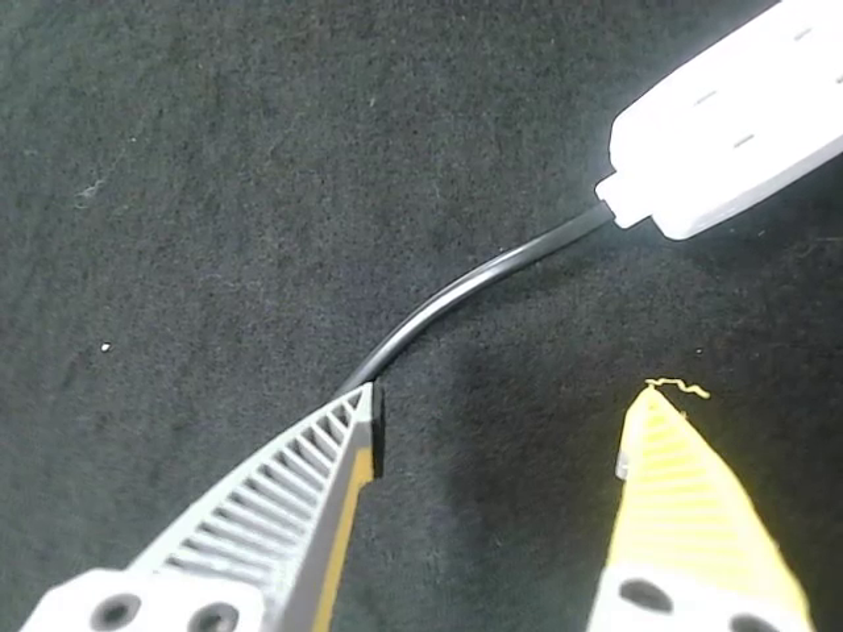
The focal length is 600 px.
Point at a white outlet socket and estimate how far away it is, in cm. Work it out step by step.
Location: (725, 111)
Opposite edges: (694, 58), (778, 189)
Span in the image = sqrt((778 - 694)^2 + (189 - 58)^2) = 156 px
Actual span: about 3.1 cm
Distance from the camera = focal length * actual span / span in the image = 600 * 3.1 / 156 = 11.9 cm
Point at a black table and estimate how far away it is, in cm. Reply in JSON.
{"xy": [199, 198], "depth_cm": 17.4}
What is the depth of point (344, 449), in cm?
10.4
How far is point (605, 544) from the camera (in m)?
0.130
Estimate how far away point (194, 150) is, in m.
0.177
